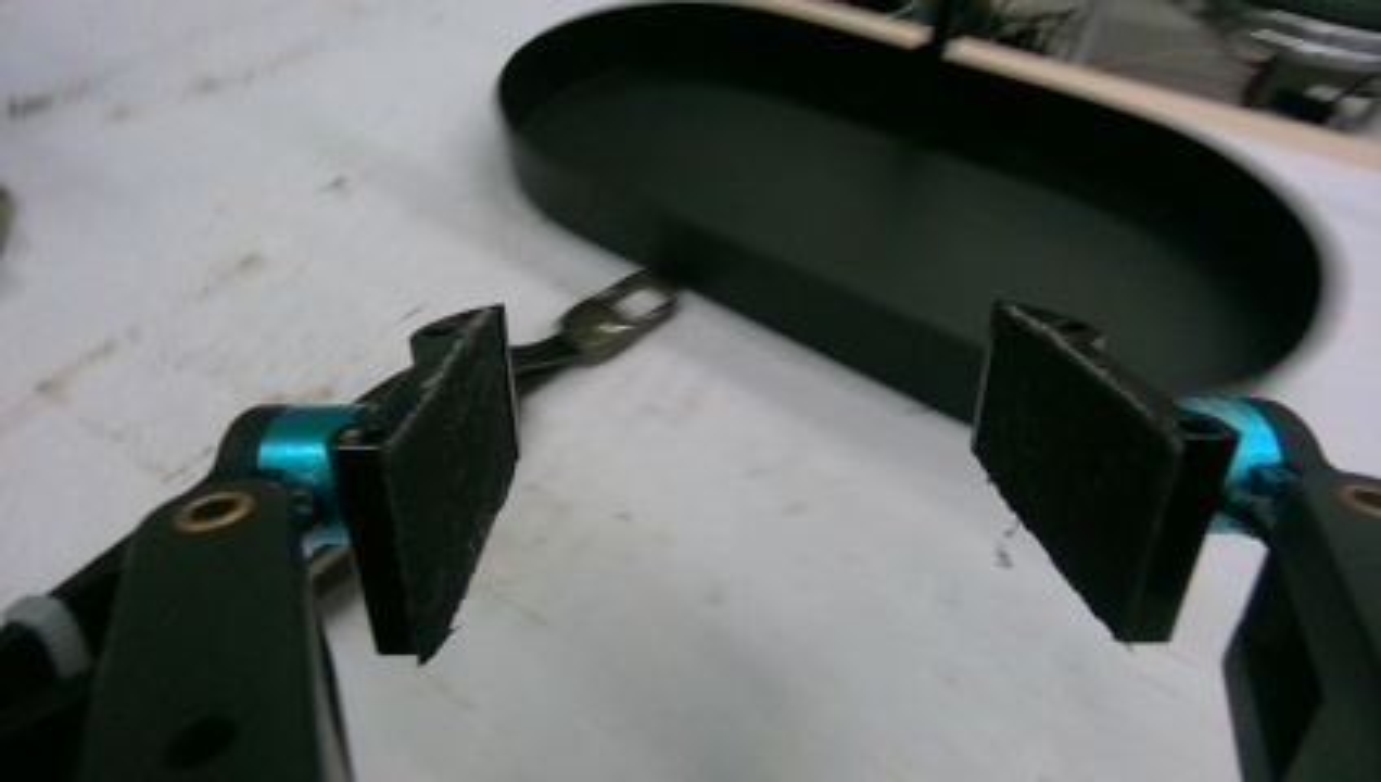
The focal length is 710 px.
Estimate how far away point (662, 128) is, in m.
0.308
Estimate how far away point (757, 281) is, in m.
0.215
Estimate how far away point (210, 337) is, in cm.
22.5
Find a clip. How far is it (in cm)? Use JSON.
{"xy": [604, 324], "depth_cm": 22.1}
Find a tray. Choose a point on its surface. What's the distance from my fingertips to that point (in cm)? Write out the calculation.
Where the fingertips would meet: at (745, 431), depth ~ 11.2 cm
Tray: at (864, 226), depth ~ 26.6 cm
Ahead = object depth - fingertip depth = 26.6 - 11.2 = 15.4 cm
Right of the fingertips ~ 5.7 cm
Down from the fingertips ~ -6.8 cm
Straight-line distance = sqrt(ahead**2 + right**2 + down**2) = sqrt(15.4**2 + 5.7**2 + (-6.8)**2) = 17.8 cm
